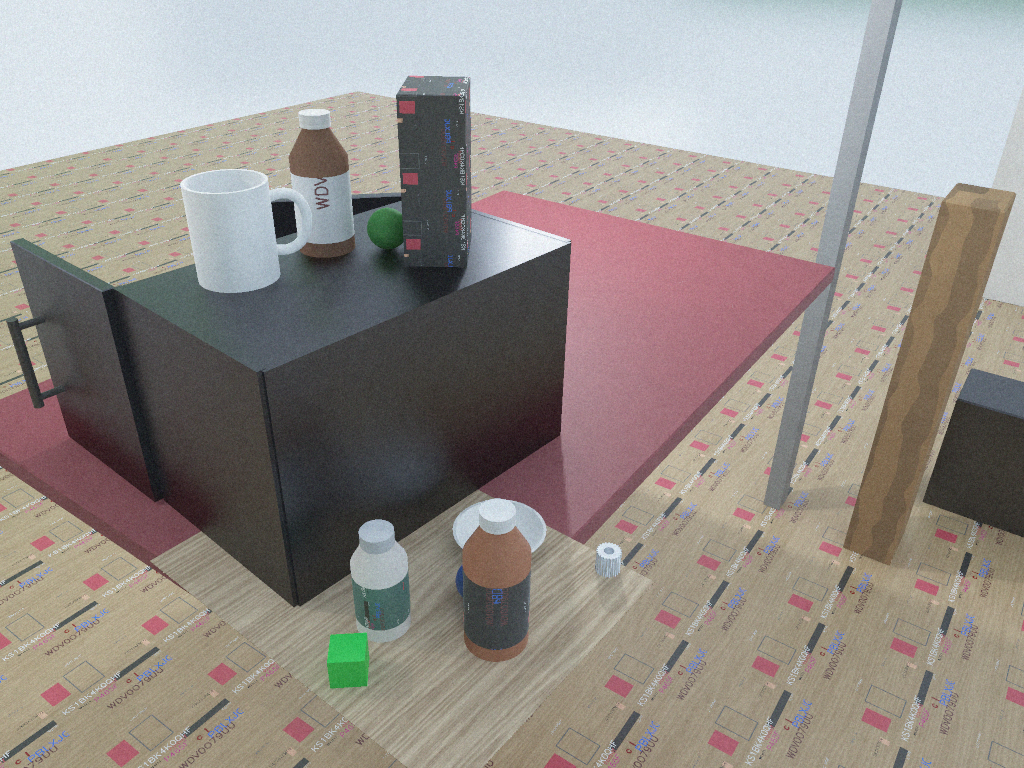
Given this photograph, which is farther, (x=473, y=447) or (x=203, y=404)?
(x=473, y=447)

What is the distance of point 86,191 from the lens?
14.335 ft

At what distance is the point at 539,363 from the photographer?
944 millimetres

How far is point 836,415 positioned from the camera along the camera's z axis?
2596 millimetres

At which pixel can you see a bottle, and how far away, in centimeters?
(322, 186), 82.1 centimeters

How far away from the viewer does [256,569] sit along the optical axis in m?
0.806

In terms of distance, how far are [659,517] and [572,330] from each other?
100.9 cm

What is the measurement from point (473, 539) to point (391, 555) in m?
0.076

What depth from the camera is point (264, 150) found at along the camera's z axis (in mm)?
5115

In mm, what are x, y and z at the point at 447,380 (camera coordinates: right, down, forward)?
(-64, -3, 829)

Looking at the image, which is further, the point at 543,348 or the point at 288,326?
the point at 543,348

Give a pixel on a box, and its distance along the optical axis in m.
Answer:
[435,170], 0.790 m

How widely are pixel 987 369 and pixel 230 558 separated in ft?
9.205

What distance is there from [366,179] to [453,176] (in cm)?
402.8

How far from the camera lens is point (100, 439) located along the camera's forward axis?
3.083 feet

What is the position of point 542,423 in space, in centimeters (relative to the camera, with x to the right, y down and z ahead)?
(3.6, 4.7, 99.4)

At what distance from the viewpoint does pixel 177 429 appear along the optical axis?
0.807m

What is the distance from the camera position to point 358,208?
3.397ft
